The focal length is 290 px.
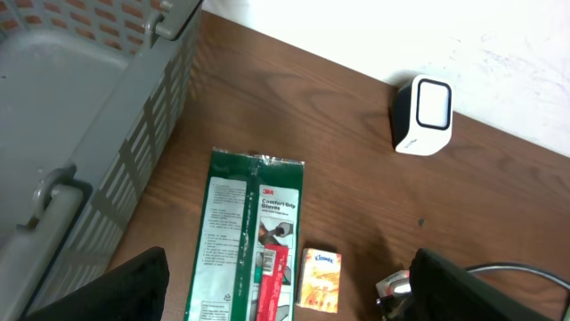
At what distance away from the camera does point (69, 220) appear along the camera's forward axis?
16.5 centimetres

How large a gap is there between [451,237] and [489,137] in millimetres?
267

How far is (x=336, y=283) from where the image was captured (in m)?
0.385

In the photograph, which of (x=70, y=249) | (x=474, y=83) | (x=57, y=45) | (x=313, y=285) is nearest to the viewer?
(x=70, y=249)

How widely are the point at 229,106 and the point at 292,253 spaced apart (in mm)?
246

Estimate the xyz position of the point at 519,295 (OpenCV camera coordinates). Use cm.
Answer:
(40.5, 23.4, 50.0)

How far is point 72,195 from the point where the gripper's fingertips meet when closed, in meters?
0.147

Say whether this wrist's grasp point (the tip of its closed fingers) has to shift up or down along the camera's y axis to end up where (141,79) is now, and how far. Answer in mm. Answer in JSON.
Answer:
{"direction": "up", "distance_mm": 97}

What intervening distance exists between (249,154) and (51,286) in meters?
0.293

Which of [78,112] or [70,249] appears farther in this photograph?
[78,112]

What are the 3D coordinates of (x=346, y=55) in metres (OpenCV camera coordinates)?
(0.113, -0.200, 0.549)

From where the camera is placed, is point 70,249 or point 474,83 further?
point 474,83

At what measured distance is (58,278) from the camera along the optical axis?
0.619 feet

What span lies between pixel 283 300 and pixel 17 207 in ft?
1.104

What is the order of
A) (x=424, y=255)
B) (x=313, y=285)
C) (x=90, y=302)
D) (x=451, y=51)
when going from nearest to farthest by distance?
1. (x=90, y=302)
2. (x=424, y=255)
3. (x=313, y=285)
4. (x=451, y=51)

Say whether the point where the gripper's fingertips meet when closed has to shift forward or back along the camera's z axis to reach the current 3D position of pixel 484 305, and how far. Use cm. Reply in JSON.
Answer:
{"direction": "back", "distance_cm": 3.3}

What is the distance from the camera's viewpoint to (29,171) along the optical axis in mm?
348

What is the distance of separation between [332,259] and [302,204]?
91mm

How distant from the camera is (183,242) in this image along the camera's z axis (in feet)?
1.229

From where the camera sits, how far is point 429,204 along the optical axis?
512 millimetres

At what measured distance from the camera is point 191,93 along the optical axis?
1.484ft

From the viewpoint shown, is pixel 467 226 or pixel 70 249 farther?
pixel 467 226

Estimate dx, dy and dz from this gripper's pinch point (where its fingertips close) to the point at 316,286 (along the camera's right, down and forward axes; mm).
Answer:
(39, 130, 281)

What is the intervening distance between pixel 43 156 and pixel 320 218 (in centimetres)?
37.7

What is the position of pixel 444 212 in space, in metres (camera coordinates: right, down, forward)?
(0.282, 0.092, 0.515)

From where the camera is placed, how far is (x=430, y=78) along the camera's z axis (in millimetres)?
496

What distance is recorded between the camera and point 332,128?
508 mm
